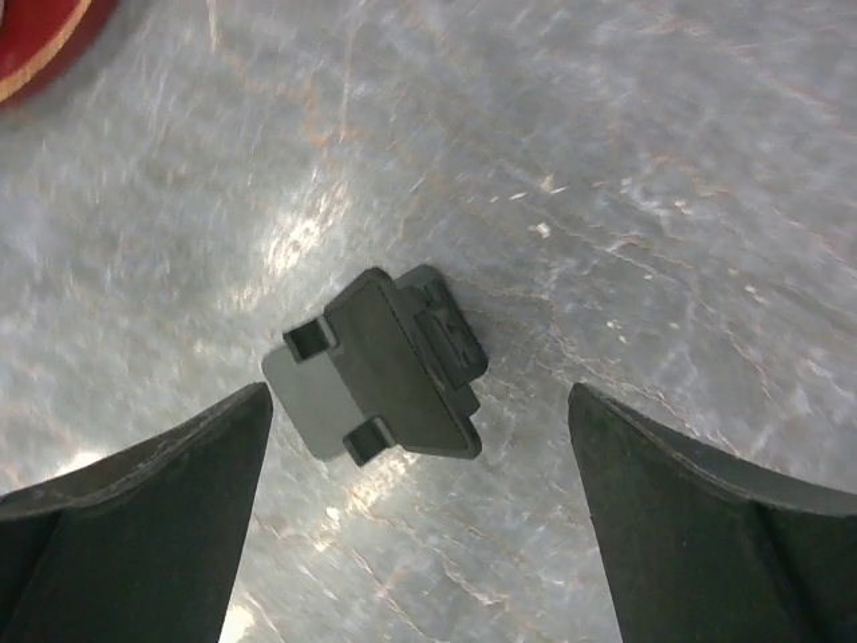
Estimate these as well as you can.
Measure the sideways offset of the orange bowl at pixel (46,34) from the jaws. Just about 0.209 m to the left.
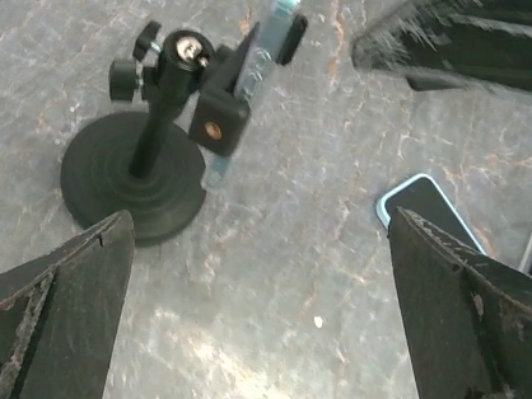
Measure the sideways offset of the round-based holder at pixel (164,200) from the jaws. Just about 0.076 m to the left.
